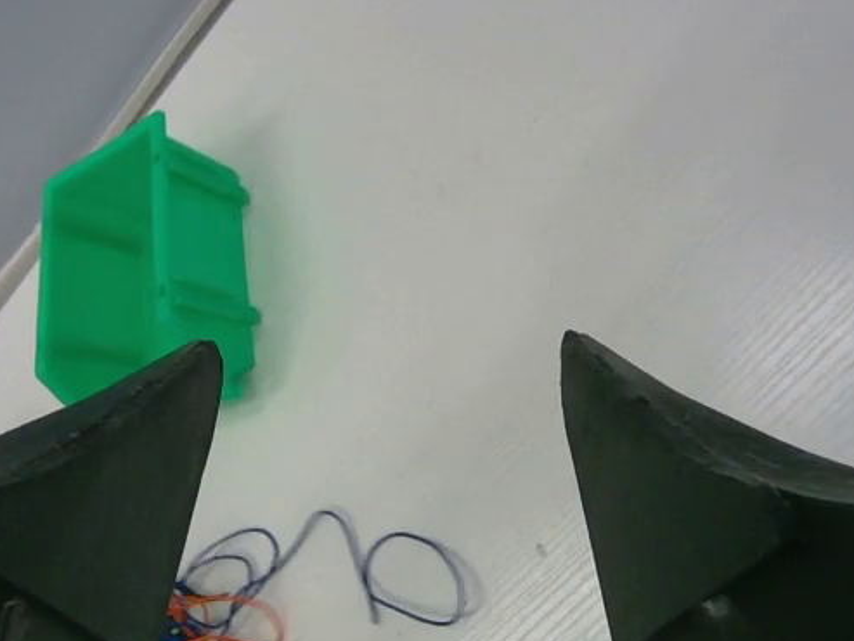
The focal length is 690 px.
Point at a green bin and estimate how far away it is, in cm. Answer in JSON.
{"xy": [141, 248], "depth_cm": 51.2}
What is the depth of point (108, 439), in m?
0.095
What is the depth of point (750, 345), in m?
0.288
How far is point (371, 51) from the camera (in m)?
0.451
